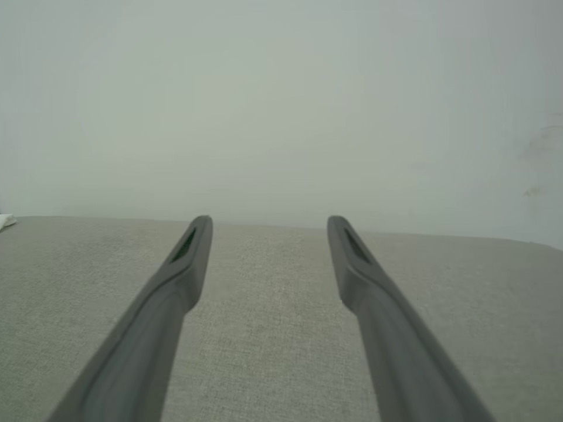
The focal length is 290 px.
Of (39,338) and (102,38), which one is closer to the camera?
(39,338)

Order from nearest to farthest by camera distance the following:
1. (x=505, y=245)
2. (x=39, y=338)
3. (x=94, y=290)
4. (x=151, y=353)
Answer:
(x=151, y=353), (x=39, y=338), (x=94, y=290), (x=505, y=245)

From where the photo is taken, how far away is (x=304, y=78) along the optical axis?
54.6 centimetres

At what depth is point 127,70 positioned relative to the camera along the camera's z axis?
0.588m

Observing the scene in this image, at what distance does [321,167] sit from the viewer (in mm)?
610

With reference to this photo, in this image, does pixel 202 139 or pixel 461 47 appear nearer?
pixel 461 47

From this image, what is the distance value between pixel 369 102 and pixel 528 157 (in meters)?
0.316

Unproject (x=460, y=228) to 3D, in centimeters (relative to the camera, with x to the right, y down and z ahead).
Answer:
(37.8, 3.6, 61.8)

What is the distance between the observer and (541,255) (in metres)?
0.409

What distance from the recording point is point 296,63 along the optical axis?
1.761ft

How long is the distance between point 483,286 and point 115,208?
78.9 centimetres

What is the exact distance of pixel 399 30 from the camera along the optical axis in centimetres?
49.3

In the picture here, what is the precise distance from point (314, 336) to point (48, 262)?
380 mm

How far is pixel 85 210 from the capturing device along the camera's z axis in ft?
2.482

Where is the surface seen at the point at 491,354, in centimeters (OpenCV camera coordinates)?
(18.3, 12.5, 25.2)

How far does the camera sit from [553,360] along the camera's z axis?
0.809ft

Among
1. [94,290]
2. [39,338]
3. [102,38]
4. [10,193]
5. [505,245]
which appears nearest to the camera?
[39,338]

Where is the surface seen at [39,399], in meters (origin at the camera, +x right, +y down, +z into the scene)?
(-0.195, 0.152, 0.211)

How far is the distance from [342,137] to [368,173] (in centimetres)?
9.3

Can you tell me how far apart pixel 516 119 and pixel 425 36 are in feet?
0.732

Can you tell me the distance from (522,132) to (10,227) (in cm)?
98.8

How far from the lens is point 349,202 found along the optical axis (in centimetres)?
63.1

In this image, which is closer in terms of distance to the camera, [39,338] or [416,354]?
[416,354]
